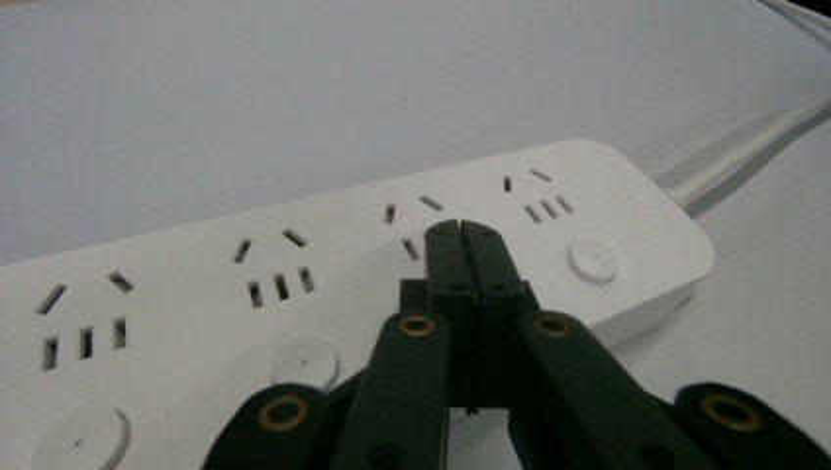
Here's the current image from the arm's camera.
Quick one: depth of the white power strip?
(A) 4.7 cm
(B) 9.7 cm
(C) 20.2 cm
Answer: (B) 9.7 cm
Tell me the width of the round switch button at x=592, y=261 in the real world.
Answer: 1.5 cm
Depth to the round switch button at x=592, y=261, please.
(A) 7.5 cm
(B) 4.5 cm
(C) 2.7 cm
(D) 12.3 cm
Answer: (D) 12.3 cm
